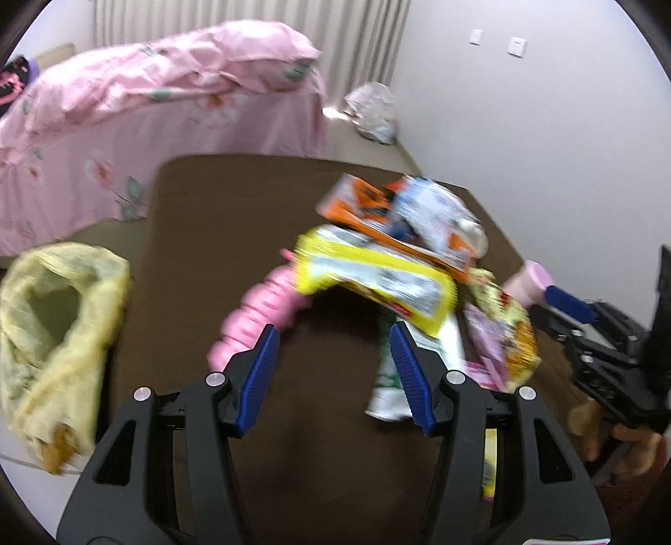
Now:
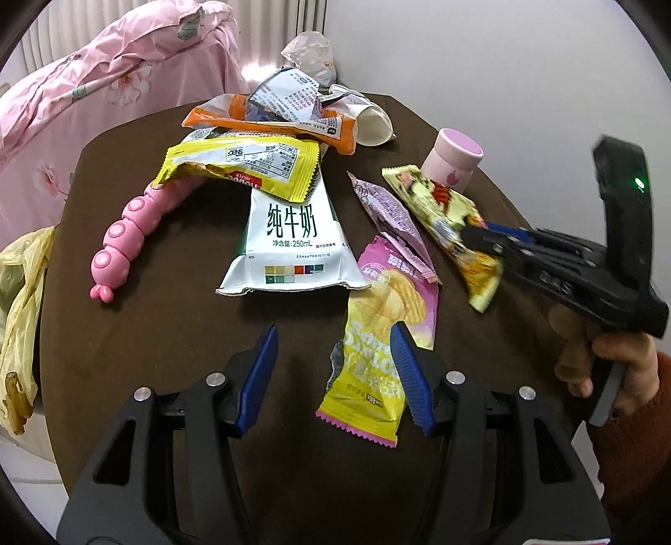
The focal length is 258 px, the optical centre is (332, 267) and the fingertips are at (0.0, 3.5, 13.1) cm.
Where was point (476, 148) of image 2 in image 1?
[548, 281]
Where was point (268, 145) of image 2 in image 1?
[418, 276]
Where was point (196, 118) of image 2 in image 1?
[340, 215]
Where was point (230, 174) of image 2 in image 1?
[387, 302]
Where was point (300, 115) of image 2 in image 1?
[435, 240]
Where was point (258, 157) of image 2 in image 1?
[412, 290]
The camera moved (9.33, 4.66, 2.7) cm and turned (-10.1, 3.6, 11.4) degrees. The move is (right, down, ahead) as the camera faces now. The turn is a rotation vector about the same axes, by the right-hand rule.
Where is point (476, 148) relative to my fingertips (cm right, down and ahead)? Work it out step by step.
Match in image 1: (548, 281)
Lens distortion: too large to triangulate
Depth: about 20.2 cm
Right of the camera: about 14.0 cm
Down from the camera: about -11.6 cm
Offset = (right, down, depth) - fingertips = (14.0, -11.6, 20.2) - (0.0, 3.5, 13.1) = (14.0, -15.1, 7.1) cm
Would closing now pinch that exact spot? no
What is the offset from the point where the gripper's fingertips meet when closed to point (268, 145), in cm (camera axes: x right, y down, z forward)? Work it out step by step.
Match in image 1: (418, 276)
Lens distortion: too large to triangulate
Depth: about 15.8 cm
Right of the camera: about -4.4 cm
Down from the camera: about -8.4 cm
Offset = (right, down, depth) - fingertips = (-4.4, -8.4, 15.8) - (0.0, 3.5, 13.1) = (-4.4, -11.9, 2.7) cm
Would closing now pinch that exact spot? no
